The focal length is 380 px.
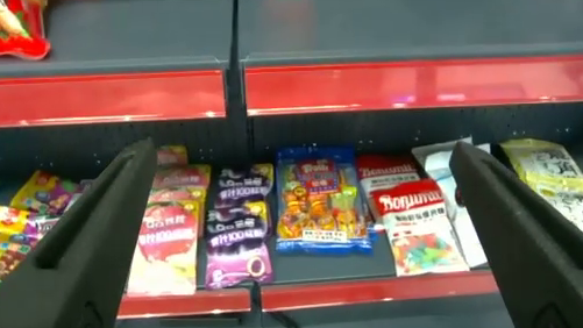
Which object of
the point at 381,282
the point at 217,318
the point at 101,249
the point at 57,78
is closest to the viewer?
the point at 101,249

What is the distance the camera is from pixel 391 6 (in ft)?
1.32

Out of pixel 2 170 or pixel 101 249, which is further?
pixel 2 170

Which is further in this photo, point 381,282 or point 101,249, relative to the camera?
point 381,282

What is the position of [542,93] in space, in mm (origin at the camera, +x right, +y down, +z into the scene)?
(225, -63, 348)

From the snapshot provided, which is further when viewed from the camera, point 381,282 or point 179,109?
point 381,282

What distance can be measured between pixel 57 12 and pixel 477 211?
0.45 m

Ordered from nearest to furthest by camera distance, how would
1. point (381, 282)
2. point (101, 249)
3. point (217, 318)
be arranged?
point (101, 249) < point (381, 282) < point (217, 318)

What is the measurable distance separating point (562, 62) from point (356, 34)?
179 millimetres

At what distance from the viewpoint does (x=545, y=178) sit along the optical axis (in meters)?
0.77

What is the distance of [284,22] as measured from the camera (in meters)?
0.37

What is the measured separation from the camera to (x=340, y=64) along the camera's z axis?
0.33 m

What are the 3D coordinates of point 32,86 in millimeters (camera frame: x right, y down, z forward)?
(-220, -65, 314)

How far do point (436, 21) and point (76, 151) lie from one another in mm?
692

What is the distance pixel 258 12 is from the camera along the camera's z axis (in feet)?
1.28

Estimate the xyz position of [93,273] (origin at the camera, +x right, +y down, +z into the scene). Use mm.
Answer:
(-41, 23, 78)

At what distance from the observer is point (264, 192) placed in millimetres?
724

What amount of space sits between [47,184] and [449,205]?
0.76 metres

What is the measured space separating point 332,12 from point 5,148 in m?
0.70

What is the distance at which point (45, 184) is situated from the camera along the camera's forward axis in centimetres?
72.2

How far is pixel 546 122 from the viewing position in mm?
824

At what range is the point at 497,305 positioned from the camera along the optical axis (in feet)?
3.33
